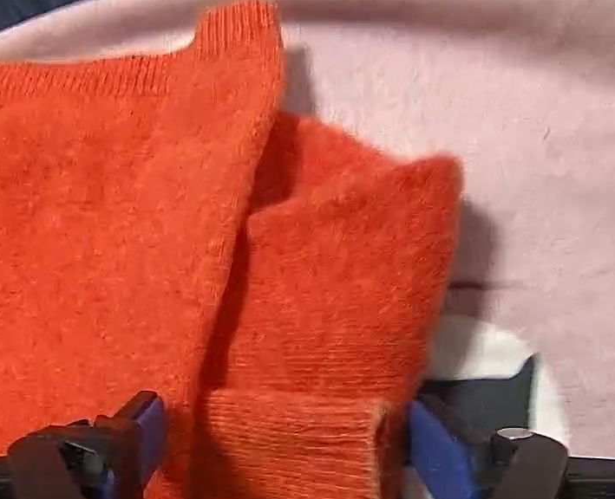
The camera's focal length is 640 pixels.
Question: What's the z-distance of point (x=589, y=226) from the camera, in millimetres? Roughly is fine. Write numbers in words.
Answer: One hundred fifty-eight millimetres

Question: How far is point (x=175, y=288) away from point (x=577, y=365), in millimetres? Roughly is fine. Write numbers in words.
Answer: One hundred eleven millimetres

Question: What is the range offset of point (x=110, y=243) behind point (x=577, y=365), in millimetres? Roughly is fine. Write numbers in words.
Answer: Sixty-five millimetres

